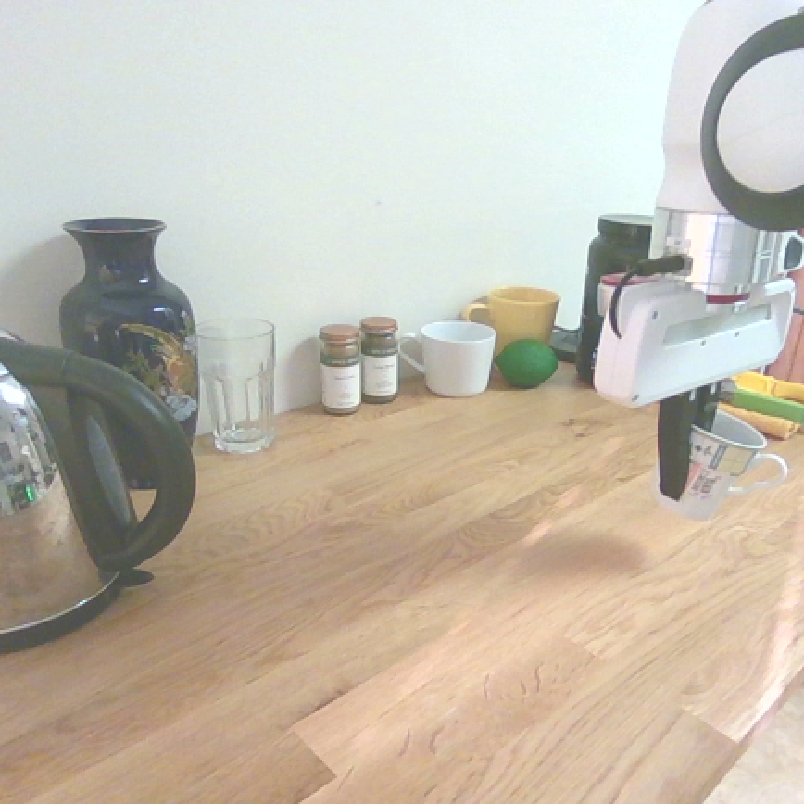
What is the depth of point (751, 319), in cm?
55.6
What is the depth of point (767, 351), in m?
0.587
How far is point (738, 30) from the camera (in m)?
0.438
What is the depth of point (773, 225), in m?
0.385
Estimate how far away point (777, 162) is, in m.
0.356
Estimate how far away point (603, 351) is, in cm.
50.0
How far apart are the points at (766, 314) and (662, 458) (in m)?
0.140
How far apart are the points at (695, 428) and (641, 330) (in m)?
0.130
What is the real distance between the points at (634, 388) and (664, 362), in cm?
3.2
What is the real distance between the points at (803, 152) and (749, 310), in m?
0.218
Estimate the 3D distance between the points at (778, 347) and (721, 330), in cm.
9.1
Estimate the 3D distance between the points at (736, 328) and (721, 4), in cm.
21.6
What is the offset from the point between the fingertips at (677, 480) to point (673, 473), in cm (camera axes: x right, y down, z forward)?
-0.7, -0.7, -1.2
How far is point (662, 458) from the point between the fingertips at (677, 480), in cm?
2.5
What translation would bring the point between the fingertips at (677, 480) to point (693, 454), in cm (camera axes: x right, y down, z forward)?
0.8, -2.2, -1.7
